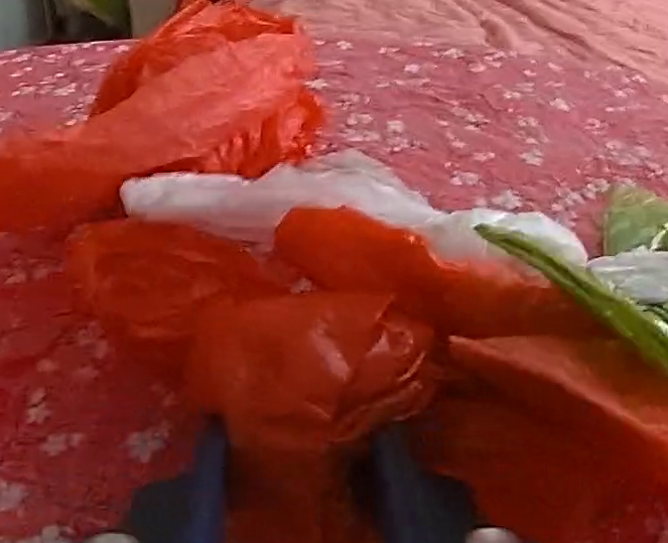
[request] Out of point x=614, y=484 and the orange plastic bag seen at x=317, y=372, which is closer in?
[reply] The orange plastic bag seen at x=317, y=372, by the look of it.
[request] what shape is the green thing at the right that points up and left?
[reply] long, thin and tapered
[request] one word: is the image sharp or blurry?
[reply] blurry
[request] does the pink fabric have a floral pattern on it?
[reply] Yes, it has small pale flowers on it.
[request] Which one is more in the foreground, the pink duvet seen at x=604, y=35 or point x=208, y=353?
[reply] Point x=208, y=353 is closer to the camera.
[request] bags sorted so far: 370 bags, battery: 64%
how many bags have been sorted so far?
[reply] 370 bags
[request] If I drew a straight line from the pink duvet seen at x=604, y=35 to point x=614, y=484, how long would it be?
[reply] Somewhere around 1295 millimetres.
